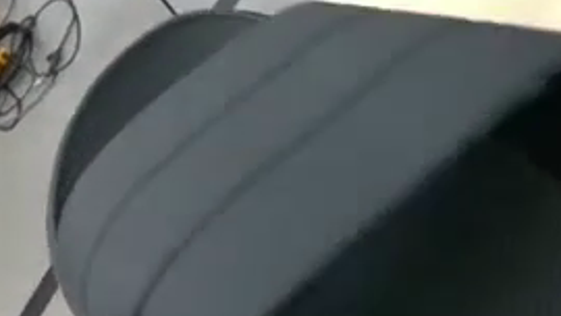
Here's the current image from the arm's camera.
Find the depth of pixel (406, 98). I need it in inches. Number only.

4

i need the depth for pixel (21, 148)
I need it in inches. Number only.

77

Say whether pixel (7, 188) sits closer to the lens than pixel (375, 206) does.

Nope

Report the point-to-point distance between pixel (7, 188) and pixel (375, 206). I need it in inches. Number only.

78

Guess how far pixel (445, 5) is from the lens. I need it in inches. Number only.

8

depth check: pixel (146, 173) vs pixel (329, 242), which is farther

pixel (146, 173)

